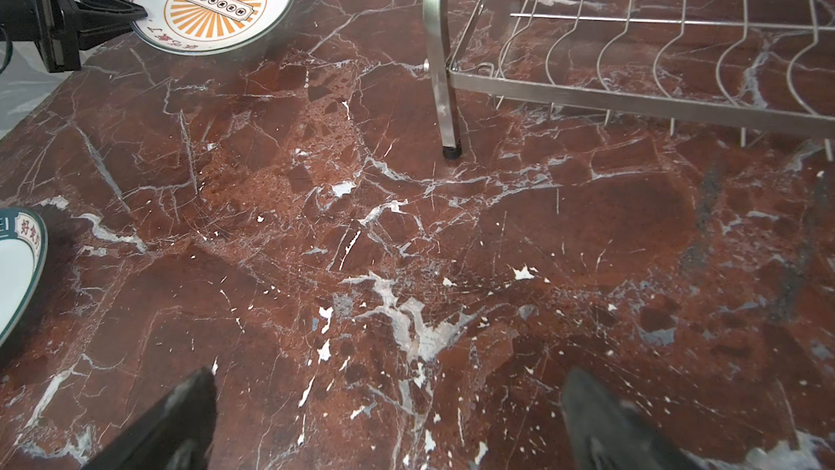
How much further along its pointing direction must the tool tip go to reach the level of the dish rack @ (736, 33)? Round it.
0.26 metres
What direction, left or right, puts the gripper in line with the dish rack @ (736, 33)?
right
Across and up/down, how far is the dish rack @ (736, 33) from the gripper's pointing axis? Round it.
0.30 metres to the right, 0.06 metres up
